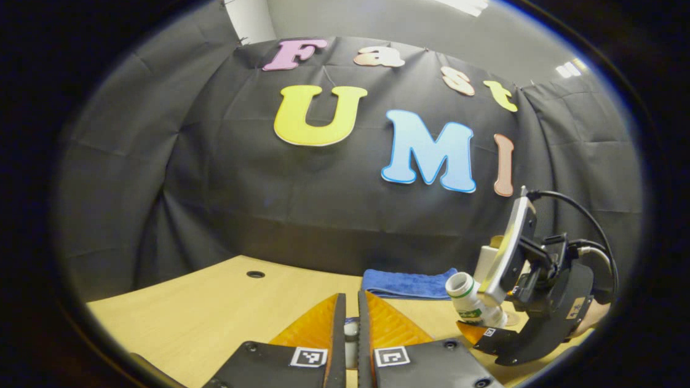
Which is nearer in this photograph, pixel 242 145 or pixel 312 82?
pixel 242 145

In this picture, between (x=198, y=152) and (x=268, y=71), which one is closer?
(x=198, y=152)

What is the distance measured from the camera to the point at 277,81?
72.9 cm

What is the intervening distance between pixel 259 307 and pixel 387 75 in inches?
41.86

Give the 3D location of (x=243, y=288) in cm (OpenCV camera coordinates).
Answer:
(-25.8, 26.4, 39.1)

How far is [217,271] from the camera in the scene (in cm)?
45.0

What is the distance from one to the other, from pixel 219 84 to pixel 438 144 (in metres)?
1.05

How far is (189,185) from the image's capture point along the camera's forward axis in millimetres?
604

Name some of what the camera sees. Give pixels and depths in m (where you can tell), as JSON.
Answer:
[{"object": "bottle", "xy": [468, 296]}, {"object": "folded blue towel", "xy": [407, 283], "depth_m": 0.514}, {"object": "teapot lid", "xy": [350, 331]}, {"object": "wooden table", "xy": [198, 315], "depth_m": 0.212}]

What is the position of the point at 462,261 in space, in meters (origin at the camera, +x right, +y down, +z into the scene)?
(0.456, 0.286, 0.617)

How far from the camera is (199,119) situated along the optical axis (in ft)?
2.08

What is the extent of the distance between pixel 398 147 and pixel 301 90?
488 mm

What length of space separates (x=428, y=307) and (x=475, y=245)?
385 mm

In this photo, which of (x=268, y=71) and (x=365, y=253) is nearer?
(x=365, y=253)

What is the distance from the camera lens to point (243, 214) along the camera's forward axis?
63.5cm

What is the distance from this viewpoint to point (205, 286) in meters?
0.33

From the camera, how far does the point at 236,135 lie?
25.81 inches

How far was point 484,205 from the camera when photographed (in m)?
0.64
